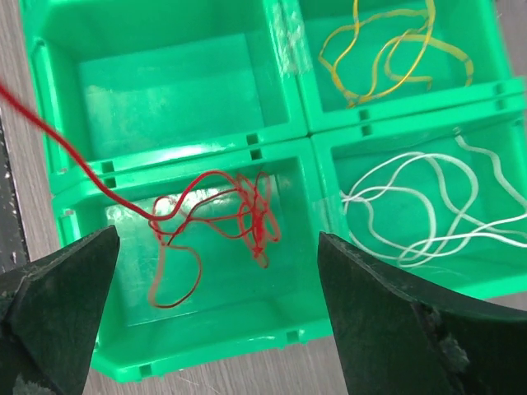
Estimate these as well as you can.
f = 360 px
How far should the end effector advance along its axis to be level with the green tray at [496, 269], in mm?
~31 mm
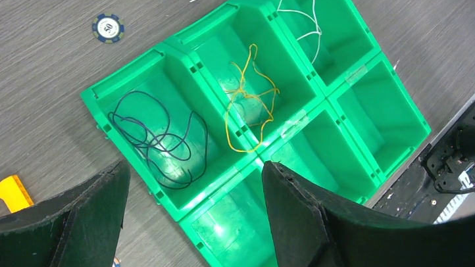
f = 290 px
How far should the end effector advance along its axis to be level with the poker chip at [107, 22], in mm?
~266 mm
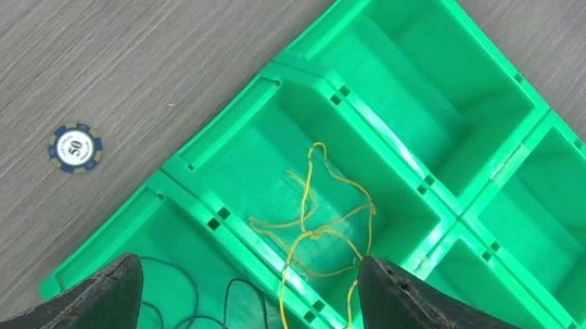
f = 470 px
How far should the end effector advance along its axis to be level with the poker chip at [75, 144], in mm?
~191 mm
